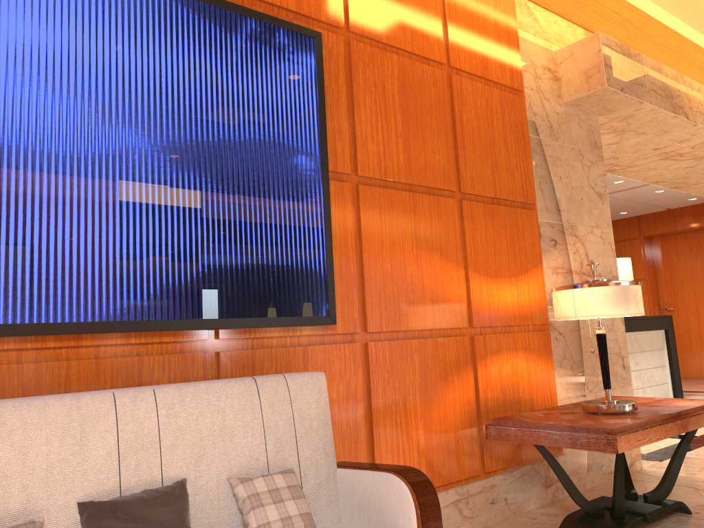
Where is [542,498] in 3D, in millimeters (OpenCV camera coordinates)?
(1159, 1580, 3714)

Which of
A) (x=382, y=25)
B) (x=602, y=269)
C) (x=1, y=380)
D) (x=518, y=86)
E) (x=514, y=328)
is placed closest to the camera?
(x=1, y=380)

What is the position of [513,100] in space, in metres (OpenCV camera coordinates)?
(1.09, -0.95, 4.13)

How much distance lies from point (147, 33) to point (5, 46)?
1.76 ft

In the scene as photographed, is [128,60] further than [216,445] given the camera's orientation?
Yes

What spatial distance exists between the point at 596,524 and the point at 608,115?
3.21 meters

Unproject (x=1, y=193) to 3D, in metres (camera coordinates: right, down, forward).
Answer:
(-1.17, -0.15, 2.04)

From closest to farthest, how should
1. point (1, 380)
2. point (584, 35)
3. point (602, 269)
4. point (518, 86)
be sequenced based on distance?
point (1, 380)
point (518, 86)
point (602, 269)
point (584, 35)

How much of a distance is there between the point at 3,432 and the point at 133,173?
3.32 feet

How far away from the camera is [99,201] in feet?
7.33

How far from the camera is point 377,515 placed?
2195 mm

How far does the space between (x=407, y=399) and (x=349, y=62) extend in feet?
5.87

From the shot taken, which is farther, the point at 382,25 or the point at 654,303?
the point at 654,303

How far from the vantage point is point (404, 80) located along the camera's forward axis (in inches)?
137

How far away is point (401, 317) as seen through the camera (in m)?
3.16

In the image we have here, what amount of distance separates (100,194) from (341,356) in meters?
1.30

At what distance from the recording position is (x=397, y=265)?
3203mm

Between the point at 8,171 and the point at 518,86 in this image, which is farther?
the point at 518,86

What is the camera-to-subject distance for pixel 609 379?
3200 millimetres

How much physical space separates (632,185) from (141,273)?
7760mm

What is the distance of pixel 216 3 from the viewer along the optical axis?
2688mm

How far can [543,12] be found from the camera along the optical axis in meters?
4.66

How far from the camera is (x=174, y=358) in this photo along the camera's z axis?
2.37 meters
